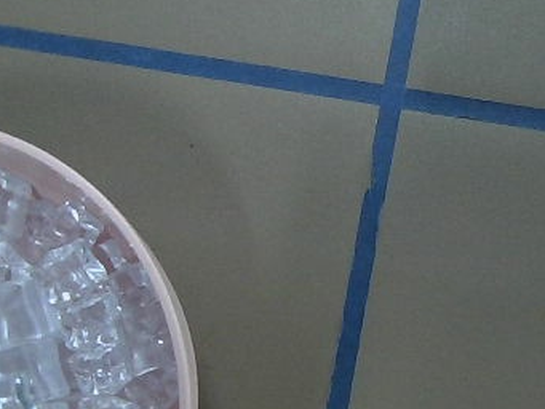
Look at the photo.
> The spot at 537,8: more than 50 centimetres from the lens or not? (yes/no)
no
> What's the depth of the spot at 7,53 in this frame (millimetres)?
roughly 384 millimetres
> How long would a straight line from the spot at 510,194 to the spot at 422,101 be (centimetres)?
roughly 6.0 centimetres
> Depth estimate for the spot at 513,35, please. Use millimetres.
roughly 342 millimetres
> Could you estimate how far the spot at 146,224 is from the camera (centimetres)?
roughly 36.1 centimetres
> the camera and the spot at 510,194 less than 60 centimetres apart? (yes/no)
yes
